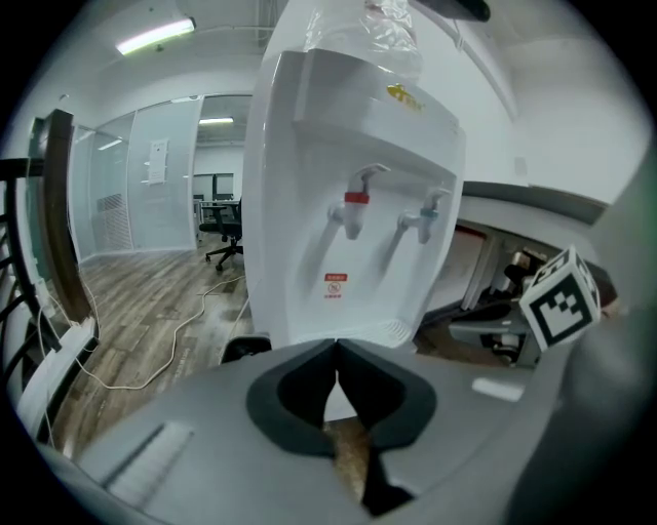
What's the camera's distance to the dispenser seen at [349, 204]? Tell me briefly.
Maybe 13.9 cm.
Looking at this photo, what's the depth of the point at [389, 129]? Tell me briefly.
12.9 cm.
Check whether the distance from the camera to the point at [324, 235] exceeds 30 cm. Reply YES or NO.
NO
From this vantage point, how far off is the point at [196, 295]? Tell me briefly.
90.8 cm.
From where this photo was taken, how far away is the point at [430, 205]? Answer in a sentence.
I'd say 16.7 cm.
Looking at this photo, what's the depth of the point at [206, 176]? Answer in a sentence.
It's 328.0 cm away.
